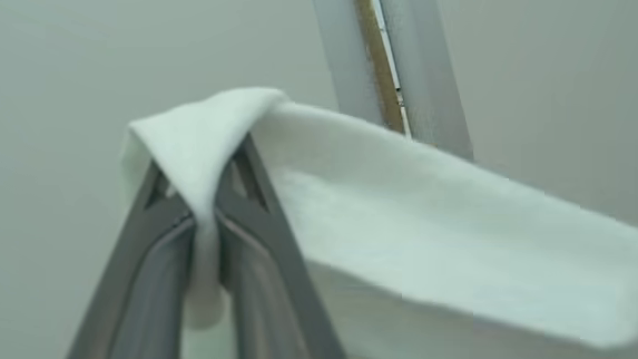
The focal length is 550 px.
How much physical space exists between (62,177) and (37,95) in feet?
0.210

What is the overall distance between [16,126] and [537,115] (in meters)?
0.385

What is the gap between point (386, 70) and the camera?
17.82 inches

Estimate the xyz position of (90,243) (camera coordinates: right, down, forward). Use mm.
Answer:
(-163, 48, 378)

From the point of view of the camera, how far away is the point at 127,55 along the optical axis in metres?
0.378

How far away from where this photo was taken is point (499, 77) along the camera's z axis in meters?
0.437

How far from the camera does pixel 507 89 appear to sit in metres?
0.439

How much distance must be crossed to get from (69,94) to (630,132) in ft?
1.372

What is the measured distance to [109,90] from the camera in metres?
0.376

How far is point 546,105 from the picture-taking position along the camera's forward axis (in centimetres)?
44.6

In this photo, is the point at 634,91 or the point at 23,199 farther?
the point at 634,91

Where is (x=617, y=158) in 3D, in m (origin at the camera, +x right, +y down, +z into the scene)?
(0.216, -0.018, 0.459)

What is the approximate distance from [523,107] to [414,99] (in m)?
0.076

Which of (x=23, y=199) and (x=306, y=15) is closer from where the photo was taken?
(x=23, y=199)

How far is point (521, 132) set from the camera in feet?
1.453

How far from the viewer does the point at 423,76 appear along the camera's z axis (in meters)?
0.445

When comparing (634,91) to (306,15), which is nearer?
(306,15)

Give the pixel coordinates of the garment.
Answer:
(532, 271)
